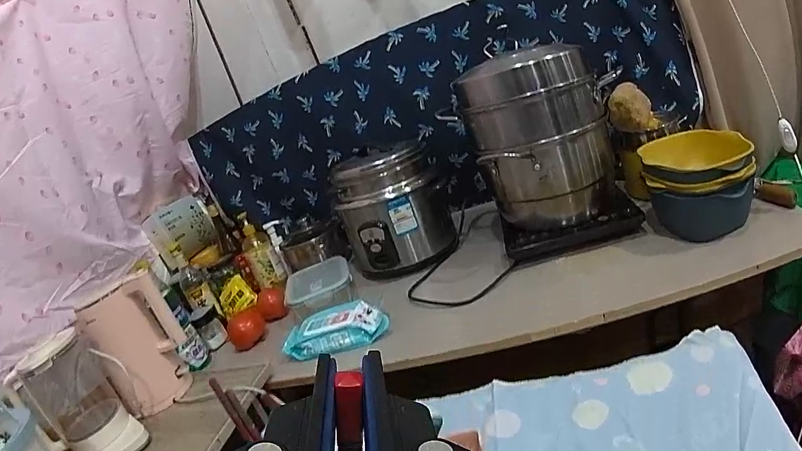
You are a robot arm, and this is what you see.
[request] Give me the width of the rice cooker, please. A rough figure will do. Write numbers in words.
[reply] Twenty-three centimetres
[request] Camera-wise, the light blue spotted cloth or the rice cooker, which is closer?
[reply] The light blue spotted cloth
